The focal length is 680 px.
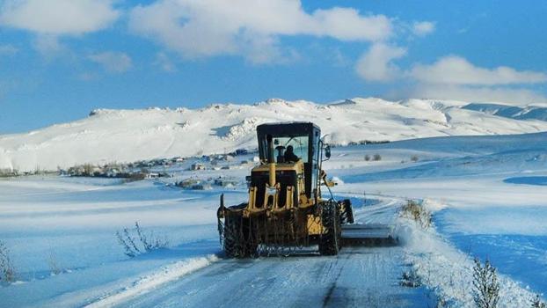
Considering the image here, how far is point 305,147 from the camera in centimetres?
1592

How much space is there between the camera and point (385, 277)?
1142cm

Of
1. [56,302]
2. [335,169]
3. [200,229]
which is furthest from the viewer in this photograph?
[335,169]

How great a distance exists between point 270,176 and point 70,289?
17.8 feet

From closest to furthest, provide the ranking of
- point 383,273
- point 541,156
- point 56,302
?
point 56,302 → point 383,273 → point 541,156

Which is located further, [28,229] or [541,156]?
[541,156]

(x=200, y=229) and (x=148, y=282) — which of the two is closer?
(x=148, y=282)

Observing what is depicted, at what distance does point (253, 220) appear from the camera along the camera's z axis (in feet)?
47.4

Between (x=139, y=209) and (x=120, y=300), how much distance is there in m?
31.6

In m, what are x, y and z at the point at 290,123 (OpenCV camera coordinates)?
(0.40, -0.70, 15.82)

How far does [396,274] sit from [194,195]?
42032 mm

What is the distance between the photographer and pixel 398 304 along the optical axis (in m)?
9.17

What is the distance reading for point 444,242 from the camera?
1747 cm

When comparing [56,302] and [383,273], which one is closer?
[56,302]

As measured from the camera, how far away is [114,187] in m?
75.1

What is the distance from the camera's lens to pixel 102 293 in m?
9.95

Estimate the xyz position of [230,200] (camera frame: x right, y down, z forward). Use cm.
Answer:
(-270, 292, 4316)

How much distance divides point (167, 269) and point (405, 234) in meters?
7.53

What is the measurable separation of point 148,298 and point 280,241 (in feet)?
15.8

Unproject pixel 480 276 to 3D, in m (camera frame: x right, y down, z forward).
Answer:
(2.54, 1.50, 8.38)

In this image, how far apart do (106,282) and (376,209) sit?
2028 centimetres

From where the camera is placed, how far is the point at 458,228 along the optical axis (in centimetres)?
2100

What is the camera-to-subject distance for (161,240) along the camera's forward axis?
21.2 meters
